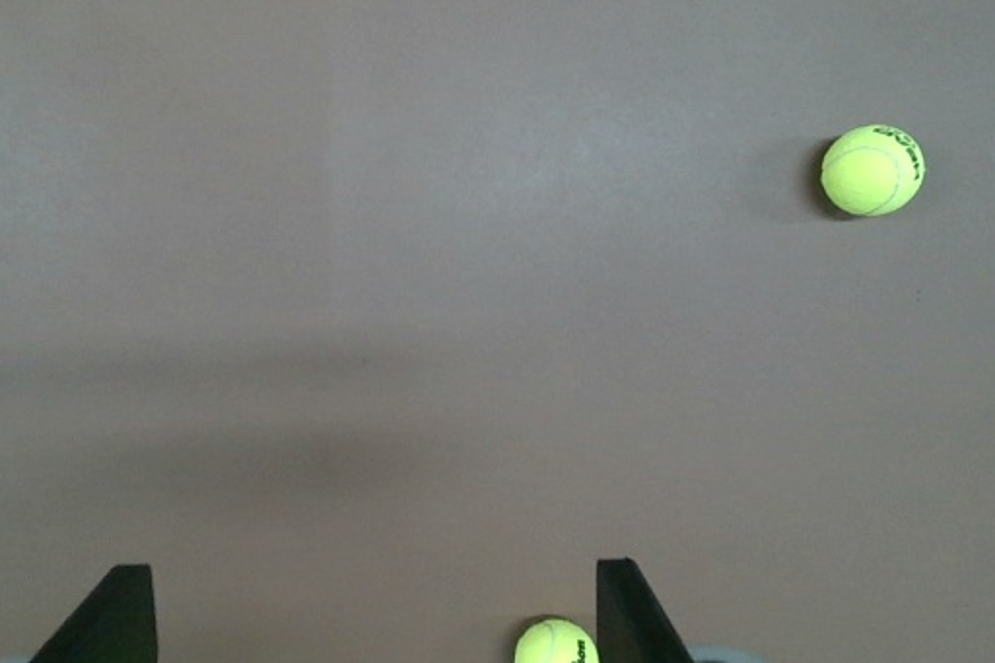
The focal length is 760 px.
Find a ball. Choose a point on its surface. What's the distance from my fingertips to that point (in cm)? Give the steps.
Where the fingertips would meet: pixel (377, 572), depth ≈ 16.4 cm
Ball: pixel (873, 168), depth ≈ 53.0 cm
Ahead = object depth - fingertip depth = 53.0 - 16.4 = 36.6 cm
Right of the fingertips ≈ 32.8 cm
Down from the fingertips ≈ -15.2 cm
Distance = √(ahead² + right² + down²) = √(36.6² + 32.8² + (-15.2)²) = 51.4 cm
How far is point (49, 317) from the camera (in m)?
0.615
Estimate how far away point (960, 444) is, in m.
0.603
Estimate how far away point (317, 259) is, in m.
0.604
